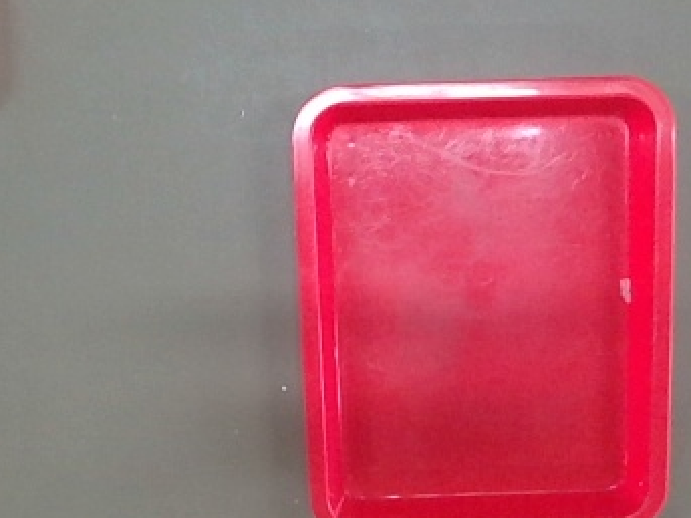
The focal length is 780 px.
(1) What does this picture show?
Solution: It shows an empty, scuffed red tray resting on a plain grey surface.
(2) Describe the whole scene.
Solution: An empty red tray with rounded corners and a raised rim sits on a plain, dark grey surface. The inside of the tray has scratches and scuffs, and light reflects off its far rim. The surface to the left of the tray is mostly bare, with a few tiny pale specks.
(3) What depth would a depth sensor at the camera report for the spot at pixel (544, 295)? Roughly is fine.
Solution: ~58 centimetres
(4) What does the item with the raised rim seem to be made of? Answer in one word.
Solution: Plastic
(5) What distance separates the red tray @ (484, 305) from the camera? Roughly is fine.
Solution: ~58 centimetres
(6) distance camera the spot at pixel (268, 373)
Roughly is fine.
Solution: ~59 centimetres
